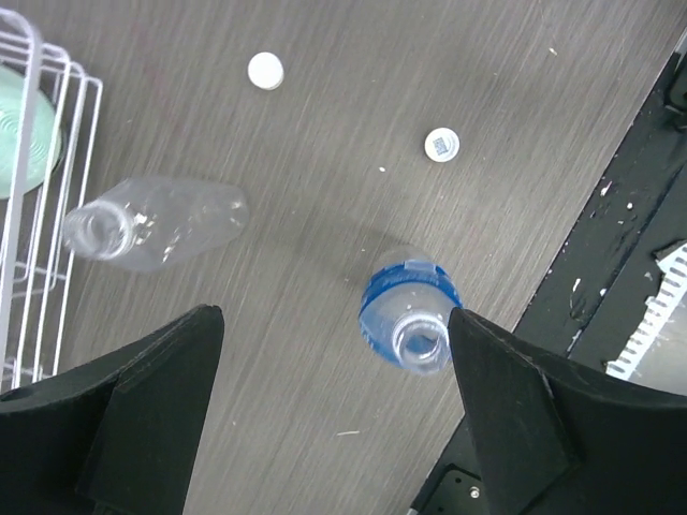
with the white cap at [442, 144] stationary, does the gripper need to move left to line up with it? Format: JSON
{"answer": false}

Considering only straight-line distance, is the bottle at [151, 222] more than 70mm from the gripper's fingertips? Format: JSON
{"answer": true}

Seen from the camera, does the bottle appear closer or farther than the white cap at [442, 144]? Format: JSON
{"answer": "closer"}

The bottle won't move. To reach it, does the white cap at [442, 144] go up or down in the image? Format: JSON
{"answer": "down"}

